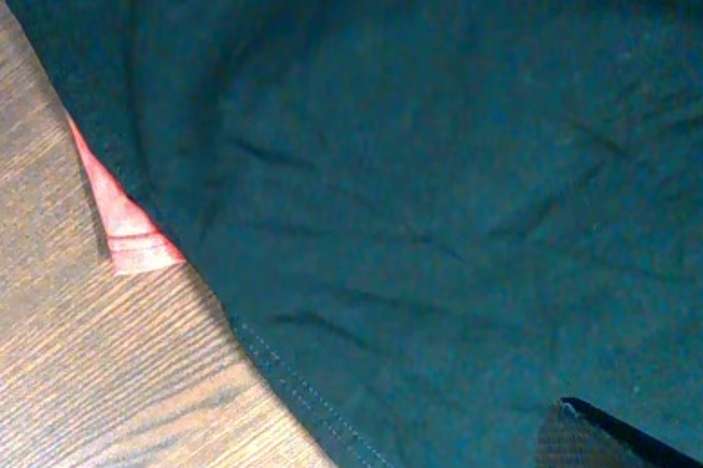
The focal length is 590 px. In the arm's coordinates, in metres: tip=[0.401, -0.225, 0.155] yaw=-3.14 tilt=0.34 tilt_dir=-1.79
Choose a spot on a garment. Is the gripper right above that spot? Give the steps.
Garment: at (461, 107)
Where the gripper would land: (240, 261)
Error right in the picture ≈ 0.088 m
Error up in the picture ≈ 0.063 m
Picture right, in the arm's axes = (cos(yaw), sin(yaw)) = (cos(-3.14), sin(-3.14)) = (-1.000, -0.002)
Picture up, in the arm's axes = (-sin(yaw), cos(yaw)) = (0.002, -1.000)
Move = error right * picture right + error up * picture up = 0.088 * (-1.000, -0.002) + 0.063 * (0.002, -1.000) = (-0.088, -0.063) m
Target = tip + move = (0.401, -0.225) + (-0.088, -0.063) = (0.313, -0.288) m
Distance to move = sqrt((-0.088)^2 + (-0.063)^2) = 0.108 m
Lined up (within 0.02 m)? 0.108 >= 0.02, so no
